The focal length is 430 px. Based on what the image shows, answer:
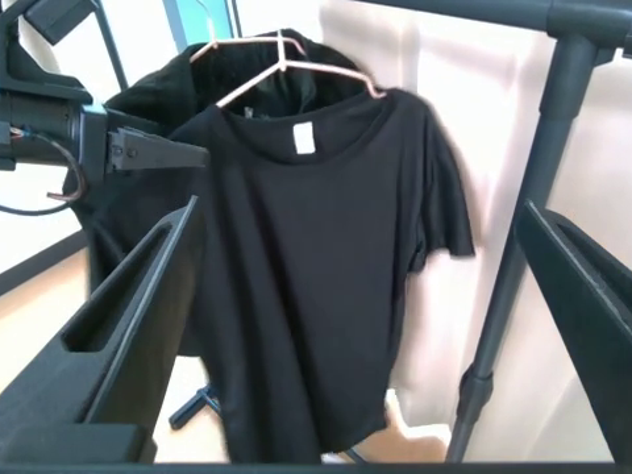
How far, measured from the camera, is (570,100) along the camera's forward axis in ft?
0.766

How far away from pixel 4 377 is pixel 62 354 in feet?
5.183

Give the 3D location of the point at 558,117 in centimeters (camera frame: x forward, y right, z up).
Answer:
(24.2, 14.2, 7.0)

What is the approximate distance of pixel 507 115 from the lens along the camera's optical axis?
0.516 metres

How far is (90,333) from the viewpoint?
0.316ft

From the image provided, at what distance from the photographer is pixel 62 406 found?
7.6 centimetres

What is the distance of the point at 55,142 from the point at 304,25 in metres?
0.445

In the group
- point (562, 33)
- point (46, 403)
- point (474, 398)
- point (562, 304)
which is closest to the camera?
point (46, 403)

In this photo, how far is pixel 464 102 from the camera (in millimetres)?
548

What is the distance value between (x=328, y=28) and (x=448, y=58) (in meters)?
0.186

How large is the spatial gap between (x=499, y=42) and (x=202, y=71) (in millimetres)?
336

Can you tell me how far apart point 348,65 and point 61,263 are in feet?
5.163

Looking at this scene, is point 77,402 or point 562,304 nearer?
point 77,402

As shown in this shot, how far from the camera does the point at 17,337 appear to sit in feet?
4.652

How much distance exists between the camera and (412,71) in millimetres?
570

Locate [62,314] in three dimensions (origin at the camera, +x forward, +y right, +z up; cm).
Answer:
(150.5, -89.0, -27.0)

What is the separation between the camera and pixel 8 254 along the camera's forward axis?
1.585 meters

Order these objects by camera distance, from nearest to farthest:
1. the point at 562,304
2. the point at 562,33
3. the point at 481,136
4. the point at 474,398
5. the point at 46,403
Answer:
the point at 46,403 → the point at 562,304 → the point at 562,33 → the point at 474,398 → the point at 481,136

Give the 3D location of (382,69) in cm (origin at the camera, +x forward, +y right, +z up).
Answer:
(59.4, 9.3, 23.7)

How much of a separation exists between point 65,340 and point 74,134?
0.265 metres

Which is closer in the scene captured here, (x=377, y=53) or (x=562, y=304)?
(x=562, y=304)

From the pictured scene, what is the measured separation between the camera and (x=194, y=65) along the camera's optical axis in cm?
45.8

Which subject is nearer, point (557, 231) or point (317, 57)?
point (557, 231)
